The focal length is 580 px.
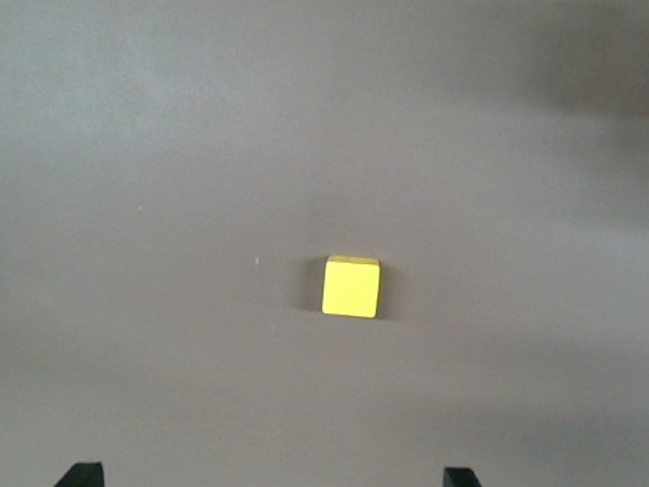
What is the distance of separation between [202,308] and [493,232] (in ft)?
1.000

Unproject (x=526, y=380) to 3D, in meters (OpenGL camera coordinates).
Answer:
(0.207, -0.141, -0.582)

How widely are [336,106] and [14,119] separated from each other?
0.329 metres

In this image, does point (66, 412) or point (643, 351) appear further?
point (66, 412)

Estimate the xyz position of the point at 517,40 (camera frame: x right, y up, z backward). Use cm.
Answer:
(18.2, 19.0, -55.1)

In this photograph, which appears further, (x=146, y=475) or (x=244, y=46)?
(x=146, y=475)

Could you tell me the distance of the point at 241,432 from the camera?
606 millimetres

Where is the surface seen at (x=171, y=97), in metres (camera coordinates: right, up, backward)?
(-0.152, 0.145, -0.575)

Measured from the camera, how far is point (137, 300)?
0.598 metres

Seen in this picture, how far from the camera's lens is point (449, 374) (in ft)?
1.925

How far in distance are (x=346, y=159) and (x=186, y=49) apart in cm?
19.0

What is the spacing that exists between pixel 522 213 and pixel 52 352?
51.0 cm

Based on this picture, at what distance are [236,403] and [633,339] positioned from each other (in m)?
0.411

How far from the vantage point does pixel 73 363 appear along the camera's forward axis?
60.9 centimetres

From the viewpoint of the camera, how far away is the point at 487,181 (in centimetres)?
56.5

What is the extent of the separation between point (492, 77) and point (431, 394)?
319mm

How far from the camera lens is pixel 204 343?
59.9 centimetres

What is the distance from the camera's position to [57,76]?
0.579 m

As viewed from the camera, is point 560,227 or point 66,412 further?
point 66,412

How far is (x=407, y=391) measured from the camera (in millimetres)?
591

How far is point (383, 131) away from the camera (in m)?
0.566
